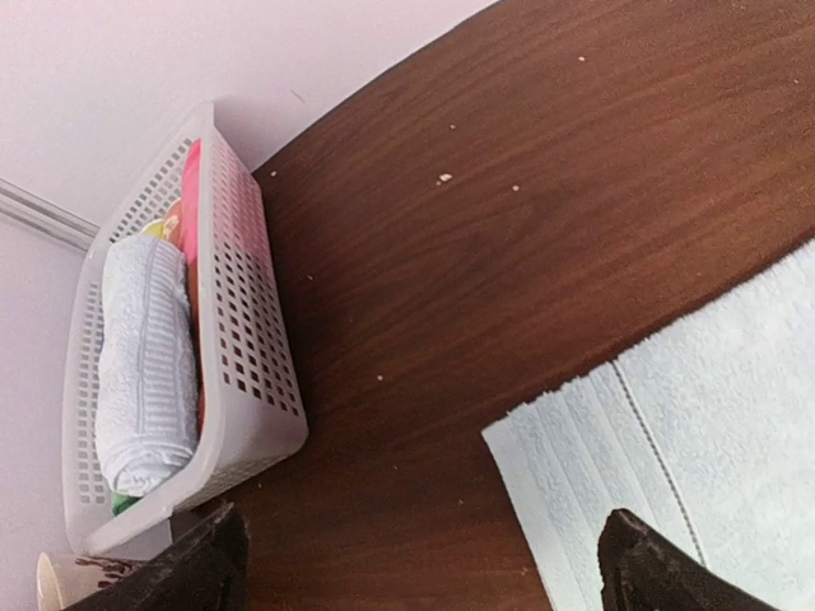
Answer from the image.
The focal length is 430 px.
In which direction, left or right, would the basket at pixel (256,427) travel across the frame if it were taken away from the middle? left
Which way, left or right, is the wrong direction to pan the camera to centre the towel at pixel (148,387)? right
